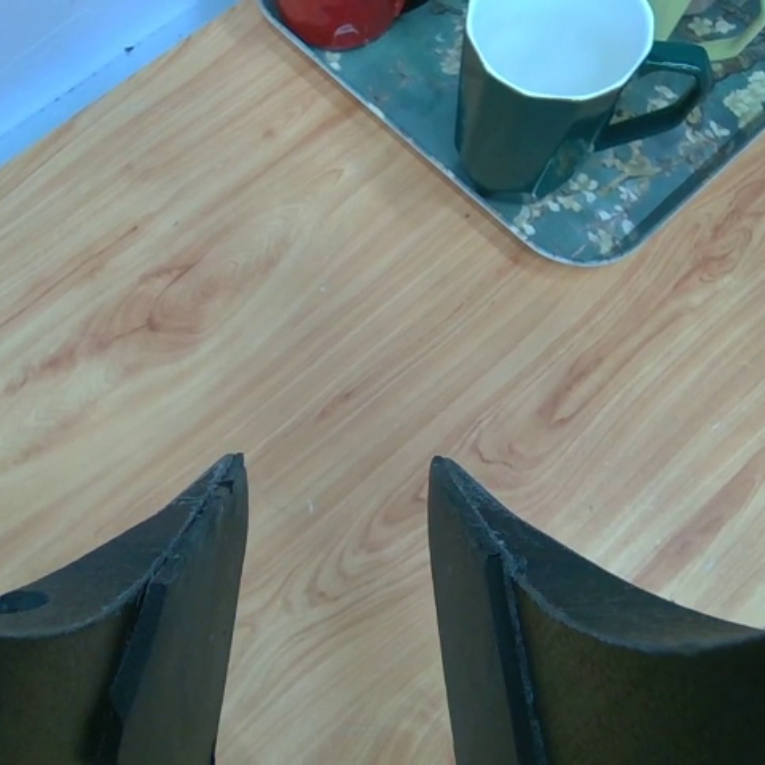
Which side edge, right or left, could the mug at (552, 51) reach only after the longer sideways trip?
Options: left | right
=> left
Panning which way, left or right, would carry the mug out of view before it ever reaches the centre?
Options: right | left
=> left
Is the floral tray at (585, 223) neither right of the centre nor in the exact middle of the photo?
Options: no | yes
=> no
